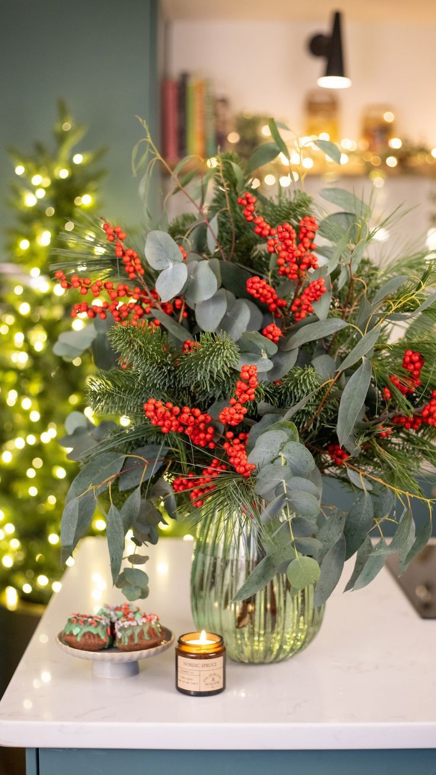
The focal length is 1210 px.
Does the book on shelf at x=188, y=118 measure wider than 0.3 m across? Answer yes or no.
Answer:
No.
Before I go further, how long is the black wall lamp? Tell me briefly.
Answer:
Roughly 0.24 m.
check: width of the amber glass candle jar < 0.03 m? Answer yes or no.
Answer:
No.
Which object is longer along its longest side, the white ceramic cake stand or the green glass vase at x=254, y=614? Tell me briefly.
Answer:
The green glass vase, I'd say.
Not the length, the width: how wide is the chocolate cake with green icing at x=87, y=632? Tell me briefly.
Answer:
roughly 0.06 m
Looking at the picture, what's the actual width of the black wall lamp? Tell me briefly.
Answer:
Approximately 0.10 m.
